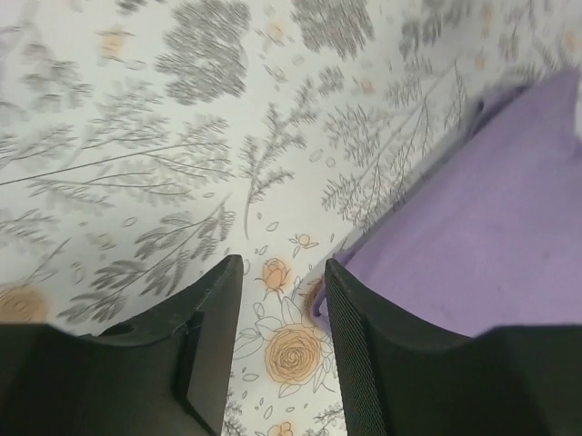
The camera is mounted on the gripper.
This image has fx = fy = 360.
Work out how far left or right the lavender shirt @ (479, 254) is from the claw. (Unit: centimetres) Right 14.5cm.
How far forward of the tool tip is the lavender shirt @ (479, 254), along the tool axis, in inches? 2.6in.
